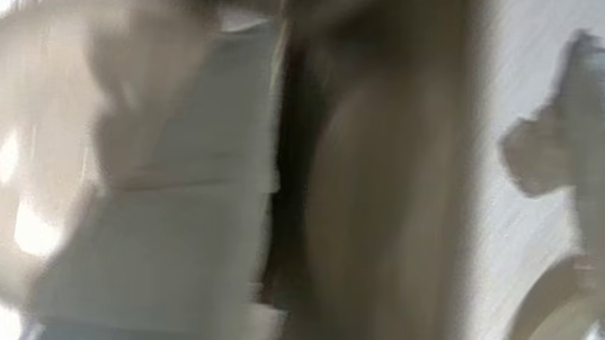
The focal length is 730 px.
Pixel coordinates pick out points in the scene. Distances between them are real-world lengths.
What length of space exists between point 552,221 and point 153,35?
10.80 inches

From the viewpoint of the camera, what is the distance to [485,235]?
0.287 meters

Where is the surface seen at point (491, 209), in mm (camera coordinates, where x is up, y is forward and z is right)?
(-16, 289, 76)

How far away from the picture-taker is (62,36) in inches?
17.21

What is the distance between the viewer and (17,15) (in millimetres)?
427

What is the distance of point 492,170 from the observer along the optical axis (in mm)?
293

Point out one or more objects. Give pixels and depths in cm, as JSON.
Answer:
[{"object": "plate", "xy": [8, 161], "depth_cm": 42.7}]

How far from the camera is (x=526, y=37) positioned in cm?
30.4

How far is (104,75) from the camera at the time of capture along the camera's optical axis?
44.6 cm

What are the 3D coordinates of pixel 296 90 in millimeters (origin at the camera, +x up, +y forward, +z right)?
(54, 487, -3)

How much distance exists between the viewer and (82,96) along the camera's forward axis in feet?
1.451

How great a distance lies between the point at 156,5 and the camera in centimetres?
45.6
